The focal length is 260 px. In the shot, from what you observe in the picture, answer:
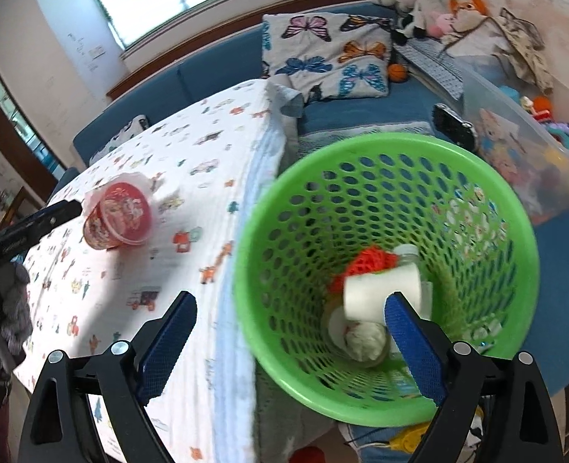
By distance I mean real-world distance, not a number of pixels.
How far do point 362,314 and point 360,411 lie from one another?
0.134 meters

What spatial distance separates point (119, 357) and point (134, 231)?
265mm

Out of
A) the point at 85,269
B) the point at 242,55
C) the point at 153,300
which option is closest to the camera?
the point at 153,300

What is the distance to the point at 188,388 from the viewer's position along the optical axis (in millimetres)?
175

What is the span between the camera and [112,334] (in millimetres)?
233

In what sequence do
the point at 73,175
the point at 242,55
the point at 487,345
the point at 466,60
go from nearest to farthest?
the point at 487,345 < the point at 466,60 < the point at 242,55 < the point at 73,175

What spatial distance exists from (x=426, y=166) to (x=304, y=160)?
0.137 metres

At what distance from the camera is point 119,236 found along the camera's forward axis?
0.867 ft

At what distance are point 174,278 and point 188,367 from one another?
0.097 meters

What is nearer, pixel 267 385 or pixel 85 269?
pixel 267 385

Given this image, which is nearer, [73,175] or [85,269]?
[85,269]

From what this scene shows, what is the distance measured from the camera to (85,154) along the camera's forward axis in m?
1.393

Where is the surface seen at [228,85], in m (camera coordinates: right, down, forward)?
(-0.291, -0.739, 1.135)

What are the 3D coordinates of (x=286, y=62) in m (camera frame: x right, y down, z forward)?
(0.005, -0.741, 0.950)

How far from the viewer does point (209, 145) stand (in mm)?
390

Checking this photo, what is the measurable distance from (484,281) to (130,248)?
0.436 m

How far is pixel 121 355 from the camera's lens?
6.3 cm

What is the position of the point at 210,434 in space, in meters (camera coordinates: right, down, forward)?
(-0.058, 0.157, 0.146)

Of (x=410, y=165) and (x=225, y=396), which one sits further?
(x=410, y=165)

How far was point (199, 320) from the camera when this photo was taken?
21.0 centimetres

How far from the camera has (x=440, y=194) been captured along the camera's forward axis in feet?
0.841

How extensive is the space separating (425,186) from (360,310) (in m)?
0.162

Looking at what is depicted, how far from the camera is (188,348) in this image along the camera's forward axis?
7.75 inches
